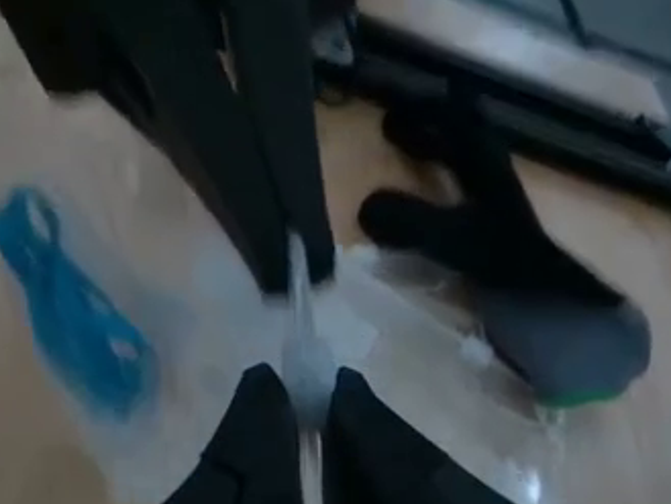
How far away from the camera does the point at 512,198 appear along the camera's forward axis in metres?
0.356

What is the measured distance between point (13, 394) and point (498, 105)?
37.0 cm

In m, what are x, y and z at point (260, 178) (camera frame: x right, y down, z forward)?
(-0.012, -0.012, 0.106)

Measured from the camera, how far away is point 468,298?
14.26 inches

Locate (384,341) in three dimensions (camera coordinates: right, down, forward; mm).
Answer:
(22, 44, 326)

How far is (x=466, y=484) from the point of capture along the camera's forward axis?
0.226ft

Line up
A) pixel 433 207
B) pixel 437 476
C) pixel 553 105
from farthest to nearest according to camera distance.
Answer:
1. pixel 553 105
2. pixel 433 207
3. pixel 437 476

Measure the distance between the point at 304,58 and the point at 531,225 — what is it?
25.3 centimetres

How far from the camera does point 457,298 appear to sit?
0.360m

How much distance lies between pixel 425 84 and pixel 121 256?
24.7 cm

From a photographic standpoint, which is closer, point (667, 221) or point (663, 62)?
point (667, 221)

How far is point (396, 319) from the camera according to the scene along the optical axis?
336 mm

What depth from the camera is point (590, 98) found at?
53.8 centimetres

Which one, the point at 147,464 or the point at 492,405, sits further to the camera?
the point at 492,405

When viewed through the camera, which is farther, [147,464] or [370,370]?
[370,370]

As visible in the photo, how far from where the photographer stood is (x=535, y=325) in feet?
1.097

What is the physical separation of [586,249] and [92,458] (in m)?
0.334

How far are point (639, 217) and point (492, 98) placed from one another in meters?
0.131

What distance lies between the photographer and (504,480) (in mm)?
308

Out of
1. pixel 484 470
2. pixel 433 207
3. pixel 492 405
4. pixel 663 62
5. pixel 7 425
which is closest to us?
pixel 7 425

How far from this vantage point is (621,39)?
107.87 inches

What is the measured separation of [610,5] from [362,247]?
116.79 inches

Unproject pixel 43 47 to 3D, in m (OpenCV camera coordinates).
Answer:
(-0.058, -0.041, 0.126)
